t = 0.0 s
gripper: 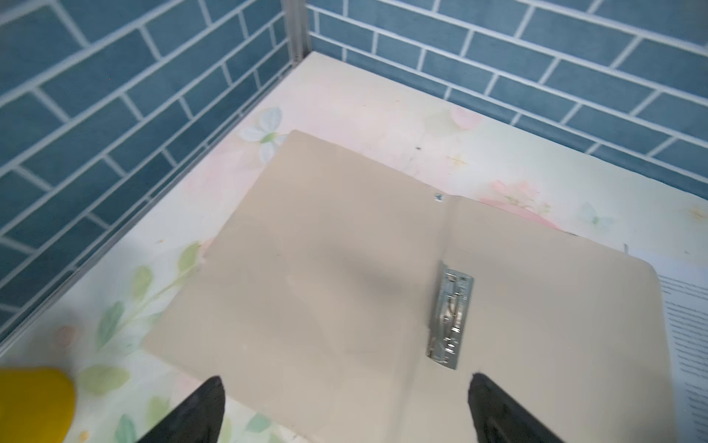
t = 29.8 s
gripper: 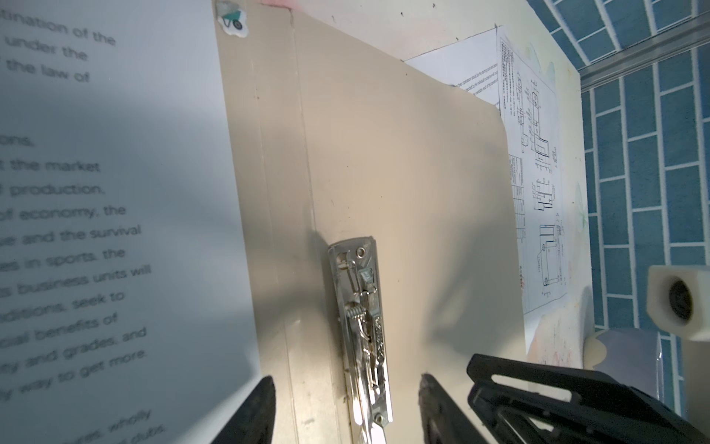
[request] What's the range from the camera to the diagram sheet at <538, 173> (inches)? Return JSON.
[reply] {"answer_in": 12.7}
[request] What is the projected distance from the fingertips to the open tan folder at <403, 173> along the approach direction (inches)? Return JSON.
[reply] {"answer_in": 4.0}
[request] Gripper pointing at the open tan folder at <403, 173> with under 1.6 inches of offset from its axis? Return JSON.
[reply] {"answer": false}
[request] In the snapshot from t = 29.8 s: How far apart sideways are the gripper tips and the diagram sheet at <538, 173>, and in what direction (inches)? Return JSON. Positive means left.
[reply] {"left_in": -10.0}
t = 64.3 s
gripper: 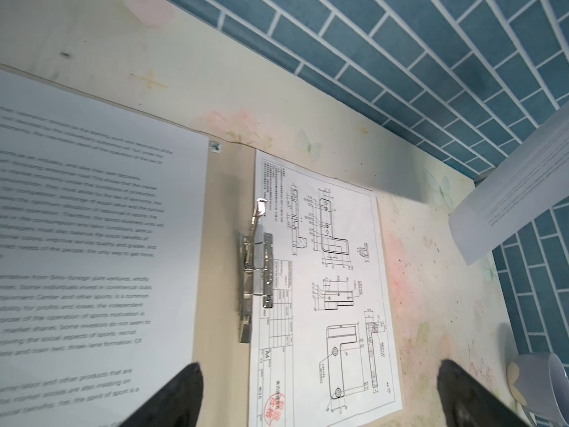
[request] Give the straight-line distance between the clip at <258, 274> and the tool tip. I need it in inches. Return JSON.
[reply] {"answer_in": 6.8}
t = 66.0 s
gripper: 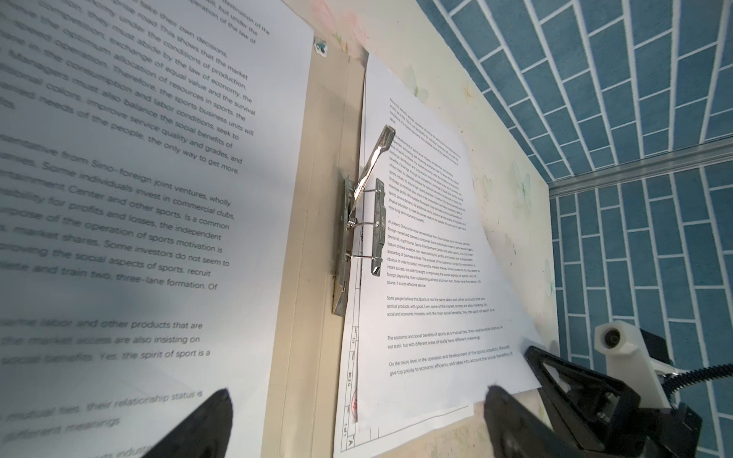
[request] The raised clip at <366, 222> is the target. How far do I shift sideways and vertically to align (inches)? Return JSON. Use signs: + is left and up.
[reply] {"left_in": -0.4, "up_in": 0.7}
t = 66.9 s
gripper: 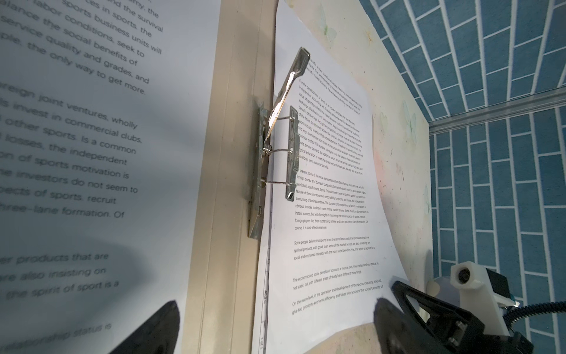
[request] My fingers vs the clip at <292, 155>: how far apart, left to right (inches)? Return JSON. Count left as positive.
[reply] {"left_in": -0.6}
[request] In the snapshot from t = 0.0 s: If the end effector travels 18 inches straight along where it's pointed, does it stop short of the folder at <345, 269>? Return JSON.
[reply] {"answer": false}
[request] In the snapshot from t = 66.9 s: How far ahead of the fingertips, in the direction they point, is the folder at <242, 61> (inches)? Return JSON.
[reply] {"answer_in": 4.8}
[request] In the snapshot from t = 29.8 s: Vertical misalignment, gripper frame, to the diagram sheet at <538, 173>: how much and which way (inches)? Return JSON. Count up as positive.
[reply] {"up_in": 0.6}
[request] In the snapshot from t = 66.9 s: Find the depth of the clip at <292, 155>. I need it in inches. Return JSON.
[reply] {"answer_in": 6.1}
